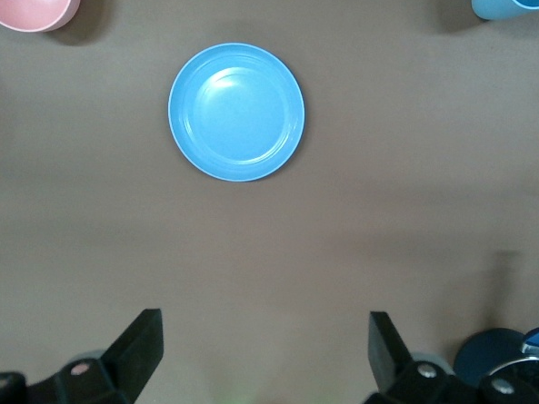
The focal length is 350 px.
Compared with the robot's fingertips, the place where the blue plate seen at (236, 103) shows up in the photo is higher.
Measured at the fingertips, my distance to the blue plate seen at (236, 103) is 41.5 cm.
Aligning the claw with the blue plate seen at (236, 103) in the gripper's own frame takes 6.8 cm left and 14.8 cm up.
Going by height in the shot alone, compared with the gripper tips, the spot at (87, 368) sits lower.
